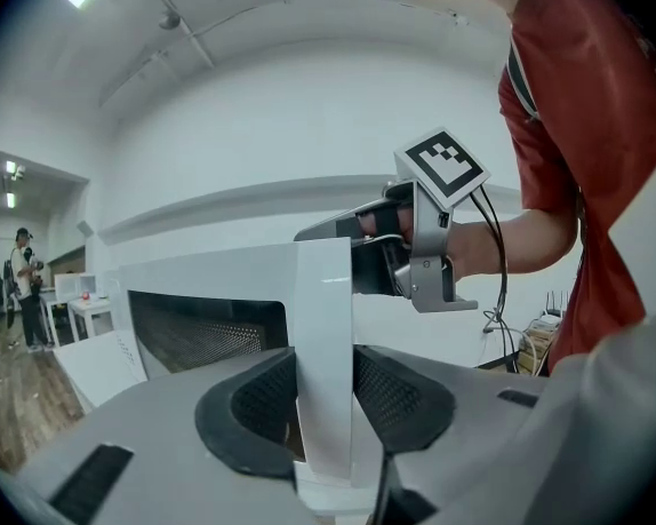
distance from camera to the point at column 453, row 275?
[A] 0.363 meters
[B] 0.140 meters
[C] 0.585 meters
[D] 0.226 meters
B

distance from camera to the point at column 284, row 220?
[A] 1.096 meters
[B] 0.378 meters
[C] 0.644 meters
A

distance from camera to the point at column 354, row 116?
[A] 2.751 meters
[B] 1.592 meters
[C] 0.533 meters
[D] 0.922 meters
D

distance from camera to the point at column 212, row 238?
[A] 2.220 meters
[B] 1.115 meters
B

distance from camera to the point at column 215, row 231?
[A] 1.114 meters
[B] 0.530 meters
A

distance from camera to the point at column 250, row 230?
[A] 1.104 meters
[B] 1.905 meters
A

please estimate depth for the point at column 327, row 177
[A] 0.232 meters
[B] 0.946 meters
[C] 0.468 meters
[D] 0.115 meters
B

